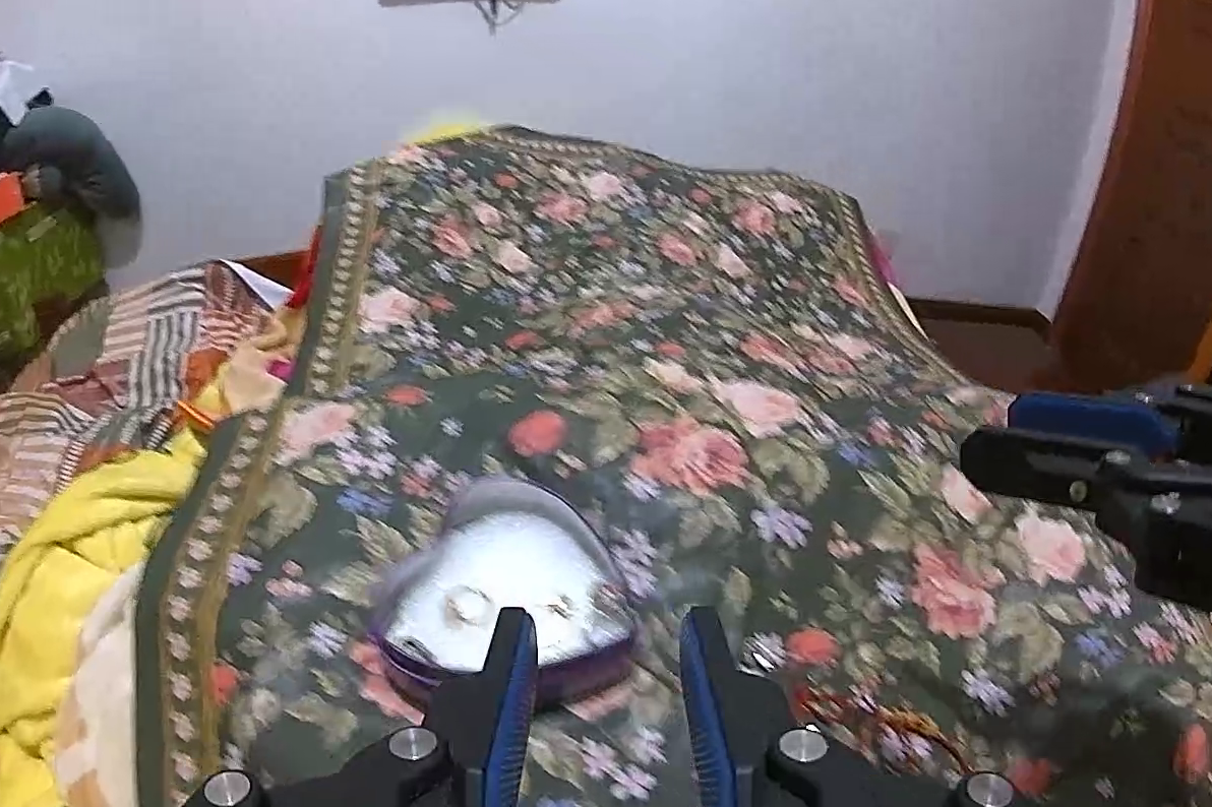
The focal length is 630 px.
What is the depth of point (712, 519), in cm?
28.4
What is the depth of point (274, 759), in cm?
18.8
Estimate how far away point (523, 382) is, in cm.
35.3
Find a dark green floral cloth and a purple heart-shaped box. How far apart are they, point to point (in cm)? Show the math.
Dark green floral cloth: at (940, 652), depth ~ 26.1 cm
Purple heart-shaped box: at (509, 546), depth ~ 25.4 cm
Difference in the image plane ~ 20.7 cm
Depth difference = 26.1 - 25.4 = 0.7 cm
Distance = sqrt(difference in the image plane**2 + depth difference**2) = sqrt(20.7**2 + 0.7**2) = 20.7 cm
